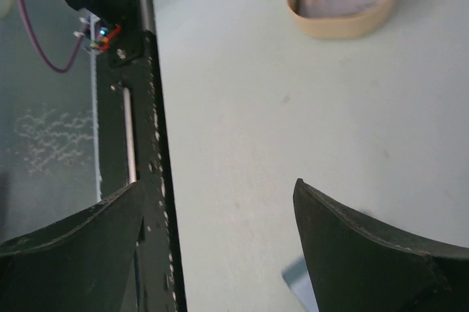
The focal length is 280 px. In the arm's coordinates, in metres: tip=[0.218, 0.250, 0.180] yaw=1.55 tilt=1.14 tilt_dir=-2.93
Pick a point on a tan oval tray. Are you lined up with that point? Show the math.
Tan oval tray: at (352, 26)
Going straight down, the gripper lands at: (290, 199)
Error right in the picture ~ 0.075 m
Error up in the picture ~ 0.161 m
Picture right, in the arm's axes = (cos(yaw), sin(yaw)) = (cos(1.55), sin(1.55)) = (0.021, 1.000)
Picture up, in the arm's axes = (-sin(yaw), cos(yaw)) = (-1.000, 0.021)
Move = error right * picture right + error up * picture up = 0.075 * (0.021, 1.000) + 0.161 * (-1.000, 0.021) = (-0.159, 0.078) m
Goal = tip + move = (0.218, 0.250) + (-0.159, 0.078) = (0.059, 0.328) m
Length of the move = sqrt((-0.159)**2 + 0.078**2) = 0.177 m
Lined up (within 0.02 m)? 0.177 >= 0.02, so no
